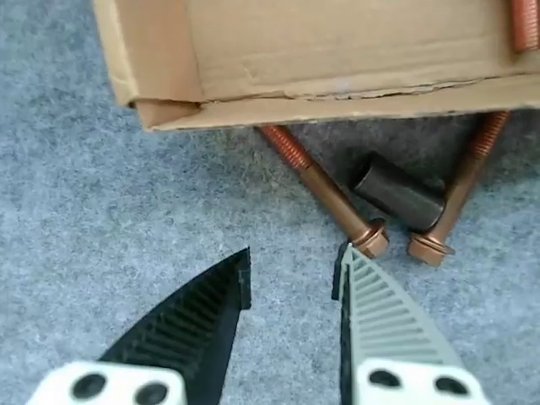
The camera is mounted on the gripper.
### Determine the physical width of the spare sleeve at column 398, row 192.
1.6 centimeters

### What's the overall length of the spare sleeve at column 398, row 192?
3.6 centimeters

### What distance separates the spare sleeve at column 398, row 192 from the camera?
14.1 centimeters

